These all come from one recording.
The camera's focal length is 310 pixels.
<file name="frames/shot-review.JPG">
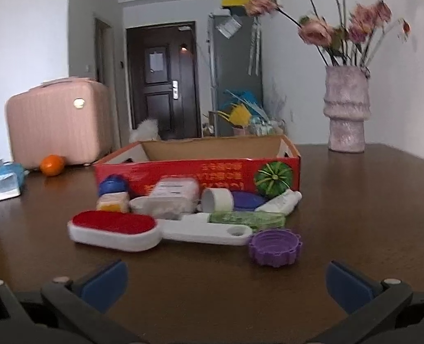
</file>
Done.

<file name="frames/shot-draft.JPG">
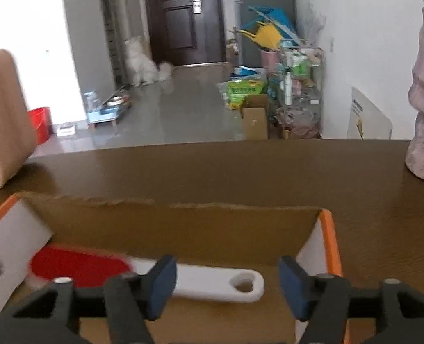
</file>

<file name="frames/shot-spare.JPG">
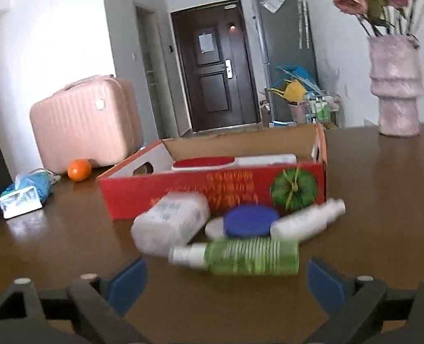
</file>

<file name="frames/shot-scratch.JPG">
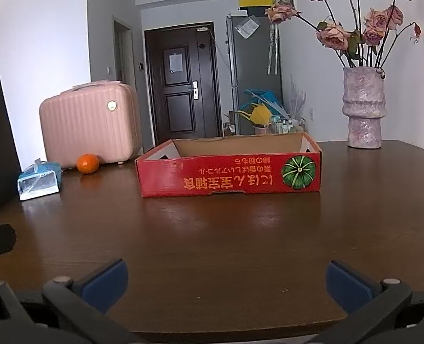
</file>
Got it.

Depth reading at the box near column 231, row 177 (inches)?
about 20.3 inches

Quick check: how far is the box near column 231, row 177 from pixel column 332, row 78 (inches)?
about 56.5 inches

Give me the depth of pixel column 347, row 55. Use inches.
about 29.6 inches

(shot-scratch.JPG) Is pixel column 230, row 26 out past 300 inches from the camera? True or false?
false

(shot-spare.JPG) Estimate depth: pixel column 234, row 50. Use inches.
about 183.8 inches

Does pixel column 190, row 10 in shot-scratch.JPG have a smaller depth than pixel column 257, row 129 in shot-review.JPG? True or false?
false

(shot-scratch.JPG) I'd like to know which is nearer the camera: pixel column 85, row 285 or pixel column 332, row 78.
pixel column 85, row 285

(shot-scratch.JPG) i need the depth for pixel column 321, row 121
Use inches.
about 76.0 inches

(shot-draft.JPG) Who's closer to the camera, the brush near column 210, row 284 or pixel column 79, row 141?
the brush near column 210, row 284

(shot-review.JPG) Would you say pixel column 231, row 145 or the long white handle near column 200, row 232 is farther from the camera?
pixel column 231, row 145

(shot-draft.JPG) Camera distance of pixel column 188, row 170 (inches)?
about 17.2 inches

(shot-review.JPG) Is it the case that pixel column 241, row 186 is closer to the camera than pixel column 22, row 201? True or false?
true

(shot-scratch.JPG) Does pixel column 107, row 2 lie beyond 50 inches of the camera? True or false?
true

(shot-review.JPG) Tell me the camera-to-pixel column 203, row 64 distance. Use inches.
about 189.9 inches

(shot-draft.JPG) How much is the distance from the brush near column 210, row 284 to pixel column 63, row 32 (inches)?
about 107.0 inches

